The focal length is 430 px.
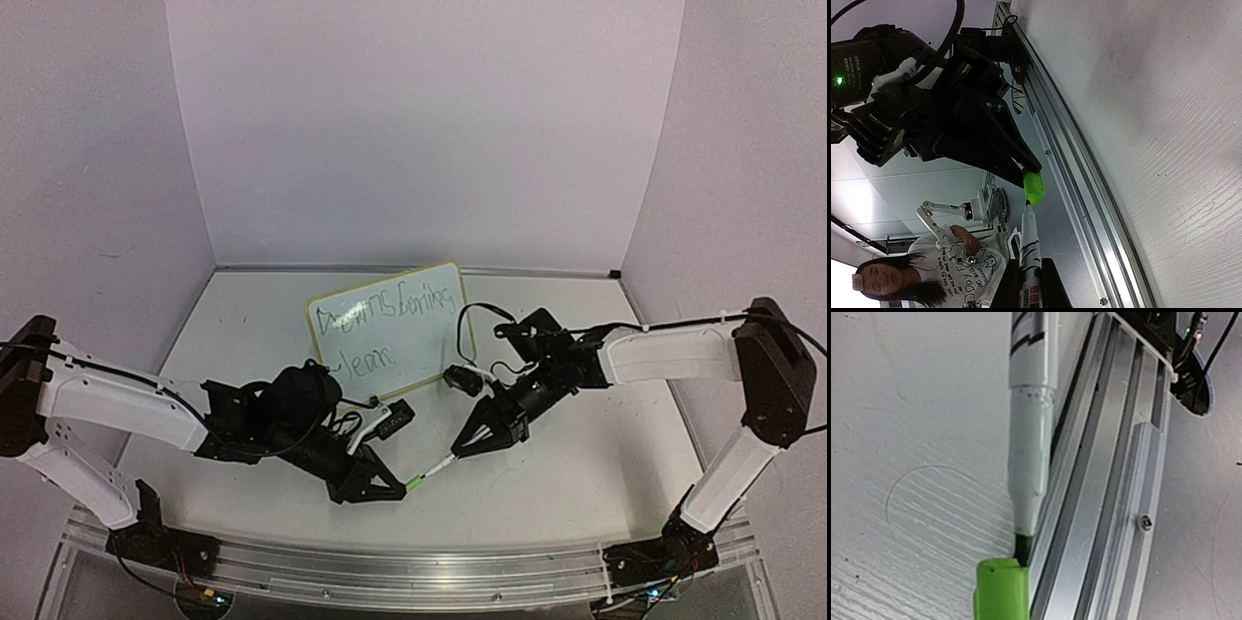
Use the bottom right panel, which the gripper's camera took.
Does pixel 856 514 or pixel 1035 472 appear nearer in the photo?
pixel 1035 472

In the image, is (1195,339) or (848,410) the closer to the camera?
(848,410)

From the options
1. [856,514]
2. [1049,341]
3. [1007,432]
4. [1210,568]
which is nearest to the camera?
[1049,341]

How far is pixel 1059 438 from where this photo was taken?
0.924 feet

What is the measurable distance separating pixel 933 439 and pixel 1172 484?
19.3 centimetres

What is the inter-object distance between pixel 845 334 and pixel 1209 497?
31.1 cm

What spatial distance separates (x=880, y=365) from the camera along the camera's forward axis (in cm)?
22.1

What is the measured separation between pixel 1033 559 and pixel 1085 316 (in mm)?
216

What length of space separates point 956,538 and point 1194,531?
203mm

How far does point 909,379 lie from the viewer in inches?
9.01

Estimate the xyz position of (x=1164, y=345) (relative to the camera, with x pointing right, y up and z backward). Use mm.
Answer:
(120, 111, -381)

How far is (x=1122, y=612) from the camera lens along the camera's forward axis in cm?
25.4

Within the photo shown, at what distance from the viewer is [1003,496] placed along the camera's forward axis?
244 mm

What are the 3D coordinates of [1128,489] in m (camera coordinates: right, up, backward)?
(0.063, -0.016, -0.292)

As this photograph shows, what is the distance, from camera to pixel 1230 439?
0.42 metres

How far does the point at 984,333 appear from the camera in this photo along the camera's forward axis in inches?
10.78

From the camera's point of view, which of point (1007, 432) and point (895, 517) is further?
point (1007, 432)

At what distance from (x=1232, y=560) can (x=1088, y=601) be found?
185 millimetres

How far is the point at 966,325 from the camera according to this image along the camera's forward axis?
10.50 inches

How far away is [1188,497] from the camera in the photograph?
0.34 meters

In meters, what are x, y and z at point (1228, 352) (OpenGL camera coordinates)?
(0.246, 0.144, -0.504)

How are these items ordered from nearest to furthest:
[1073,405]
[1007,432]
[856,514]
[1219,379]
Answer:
[856,514] < [1007,432] < [1073,405] < [1219,379]

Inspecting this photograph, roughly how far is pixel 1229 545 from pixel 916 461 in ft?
0.94
